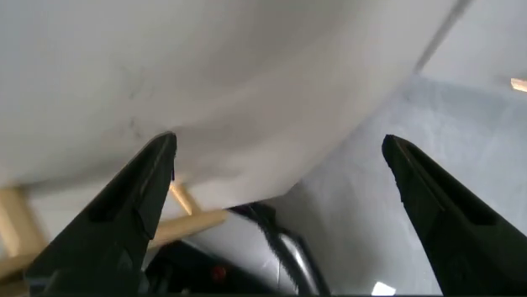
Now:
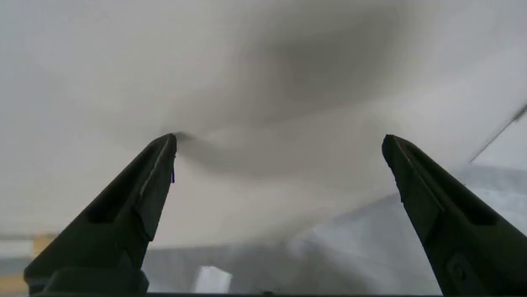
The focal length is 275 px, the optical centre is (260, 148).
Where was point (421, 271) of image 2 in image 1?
[360, 159]
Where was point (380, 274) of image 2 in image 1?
[327, 161]
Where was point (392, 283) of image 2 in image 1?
[336, 167]
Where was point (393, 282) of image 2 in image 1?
[337, 167]
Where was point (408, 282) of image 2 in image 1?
[348, 167]
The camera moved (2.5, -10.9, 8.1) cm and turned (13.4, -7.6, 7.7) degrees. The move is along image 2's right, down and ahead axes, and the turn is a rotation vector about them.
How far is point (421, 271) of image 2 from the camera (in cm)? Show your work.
In image 1: (360, 159)
Lens distortion: small
Without the rotation = (360, 159) rotated by (-13.4, 7.6, -7.7) degrees = (413, 210)
Parallax in y = 210 − 271 = -61 px
Pixels from centre = 210 − 148 = 62 px
Depth = (focal length × move down − pixels from centre × move ahead) / parallax = (275 × (-10.9) − 62 × 8.1) / (-61) = (-2997.5 − 502.2) / (-61) = -3499.7 / (-61) = 57.4 cm
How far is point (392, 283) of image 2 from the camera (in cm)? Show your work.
In image 1: (336, 167)
Lens distortion: small
Without the rotation = (336, 167) rotated by (-13.4, 7.6, -7.7) degrees = (388, 222)
Parallax in y = 222 − 283 = -61 px
Pixels from centre = 222 − 148 = 74 px
Depth = (focal length × move down − pixels from centre × move ahead) / parallax = (275 × (-10.9) − 74 × 8.1) / (-61) = (-2997.5 − 599.4) / (-61) = -3596.9 / (-61) = 59.0 cm
